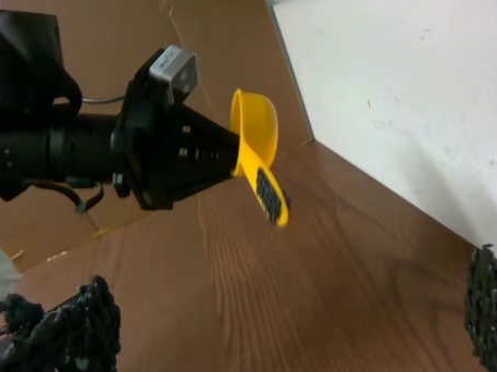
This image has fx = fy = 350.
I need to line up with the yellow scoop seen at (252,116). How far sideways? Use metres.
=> Left by 0.018 m.
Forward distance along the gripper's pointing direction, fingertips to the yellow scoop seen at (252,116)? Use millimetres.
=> 164 mm.
